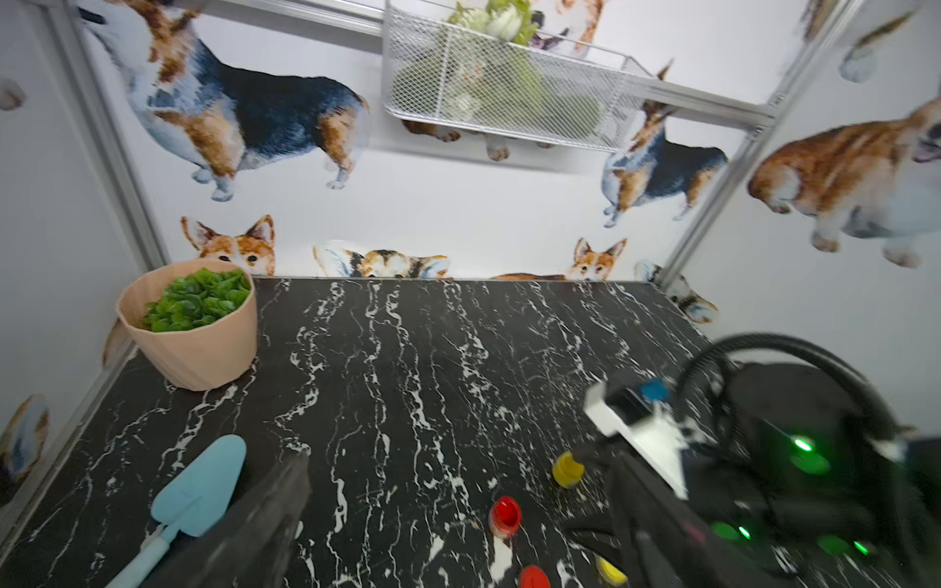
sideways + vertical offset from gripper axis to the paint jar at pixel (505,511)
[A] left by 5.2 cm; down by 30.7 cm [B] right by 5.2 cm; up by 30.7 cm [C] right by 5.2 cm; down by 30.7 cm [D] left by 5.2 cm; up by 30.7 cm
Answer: [C]
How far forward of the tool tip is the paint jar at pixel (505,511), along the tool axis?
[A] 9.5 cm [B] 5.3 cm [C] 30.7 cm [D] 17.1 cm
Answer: [D]
